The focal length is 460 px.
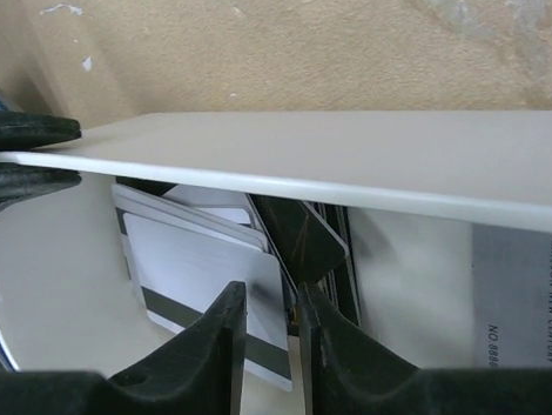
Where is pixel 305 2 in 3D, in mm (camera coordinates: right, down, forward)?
(9, -62, 145)

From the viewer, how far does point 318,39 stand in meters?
0.146

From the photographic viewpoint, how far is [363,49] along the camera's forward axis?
14.0 centimetres

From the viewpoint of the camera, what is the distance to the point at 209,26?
167 millimetres

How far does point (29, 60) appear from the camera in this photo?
0.764 ft

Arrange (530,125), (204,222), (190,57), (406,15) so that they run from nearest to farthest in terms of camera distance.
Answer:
(530,125), (406,15), (204,222), (190,57)

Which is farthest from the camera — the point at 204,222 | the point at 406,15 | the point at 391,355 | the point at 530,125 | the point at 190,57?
the point at 190,57

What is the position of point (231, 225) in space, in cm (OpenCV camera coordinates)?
(-1.4, 0.6, 14.9)

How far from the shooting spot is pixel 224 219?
150 mm

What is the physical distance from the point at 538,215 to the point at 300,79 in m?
0.107

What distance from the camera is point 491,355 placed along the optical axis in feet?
0.471

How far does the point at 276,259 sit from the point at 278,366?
0.042 m

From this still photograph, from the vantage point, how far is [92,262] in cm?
18.7

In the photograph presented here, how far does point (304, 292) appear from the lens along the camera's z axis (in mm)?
130

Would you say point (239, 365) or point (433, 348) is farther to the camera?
point (433, 348)

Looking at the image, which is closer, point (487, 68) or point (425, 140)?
point (425, 140)

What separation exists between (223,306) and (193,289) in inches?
2.39

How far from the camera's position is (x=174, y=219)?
0.165 metres

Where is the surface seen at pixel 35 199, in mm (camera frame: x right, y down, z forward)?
(-88, -3, 168)

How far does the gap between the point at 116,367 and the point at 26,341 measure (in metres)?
0.040

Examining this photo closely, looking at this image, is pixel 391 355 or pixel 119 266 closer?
pixel 391 355

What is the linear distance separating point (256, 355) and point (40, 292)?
0.281 feet

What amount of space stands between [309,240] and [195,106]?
7.9 centimetres
